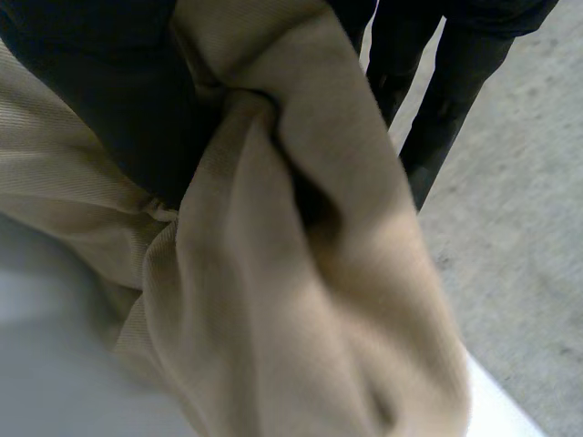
Question: Tell me how far into the scene the spot at <554, 251> sits, measured from the camera. In inches, please.
Answer: 20.8 in

Question: What's the distance to the spot at <523, 333> from the camera position? In inches, please.
Answer: 21.2 in

Question: From this vantage point, how far off is the spot at <429, 202>? In inches, please.
Answer: 23.9 in

Question: Depth to the spot at <559, 153>, please. In inches, please.
Answer: 21.0 in

Question: The spot at <554, 251> from the spot at <523, 333>, distance? In inches, please.
Answer: 5.2 in

Question: camera to the spot at <542, 54> distance pls
In inches, please.
Answer: 21.6 in

Question: How far away from the viewer does the spot at <499, 315> sit? In inches, please.
Answer: 21.8 in

